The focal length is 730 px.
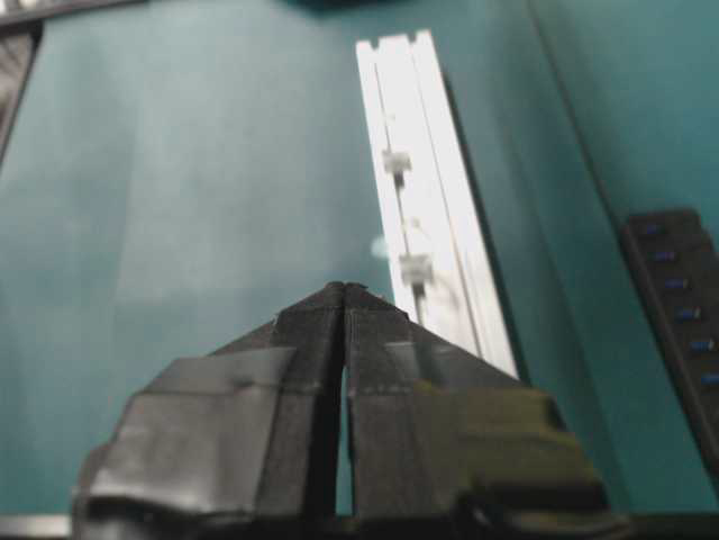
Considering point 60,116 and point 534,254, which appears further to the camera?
point 60,116

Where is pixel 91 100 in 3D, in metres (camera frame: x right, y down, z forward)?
(-0.226, -0.155, 0.627)

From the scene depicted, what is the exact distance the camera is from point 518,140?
526 millimetres

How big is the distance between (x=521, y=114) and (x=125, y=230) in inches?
11.96

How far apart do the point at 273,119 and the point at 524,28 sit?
0.216 meters

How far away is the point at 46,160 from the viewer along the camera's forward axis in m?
0.593

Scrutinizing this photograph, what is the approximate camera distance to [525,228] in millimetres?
480

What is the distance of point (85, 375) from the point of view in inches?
18.39

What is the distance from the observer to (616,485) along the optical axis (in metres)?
0.376

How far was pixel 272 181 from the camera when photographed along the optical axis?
21.25 inches

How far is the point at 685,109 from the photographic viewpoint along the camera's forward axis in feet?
1.699

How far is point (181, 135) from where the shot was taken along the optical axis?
0.584 m

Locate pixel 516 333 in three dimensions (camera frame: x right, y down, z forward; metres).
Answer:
(0.096, 0.031, 0.436)

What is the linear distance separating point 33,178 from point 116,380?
217 mm

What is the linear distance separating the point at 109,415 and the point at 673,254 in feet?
1.156

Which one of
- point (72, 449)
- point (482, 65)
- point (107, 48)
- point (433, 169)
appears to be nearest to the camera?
point (72, 449)

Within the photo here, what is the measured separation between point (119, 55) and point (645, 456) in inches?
21.43

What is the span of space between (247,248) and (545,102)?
24.5cm

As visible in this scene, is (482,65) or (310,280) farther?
(482,65)

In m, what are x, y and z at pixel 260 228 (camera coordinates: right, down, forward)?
(-0.067, -0.037, 0.516)

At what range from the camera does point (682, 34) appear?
0.562m

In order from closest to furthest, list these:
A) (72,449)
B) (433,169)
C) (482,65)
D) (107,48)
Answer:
1. (72,449)
2. (433,169)
3. (482,65)
4. (107,48)

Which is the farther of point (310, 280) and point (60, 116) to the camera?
point (60, 116)
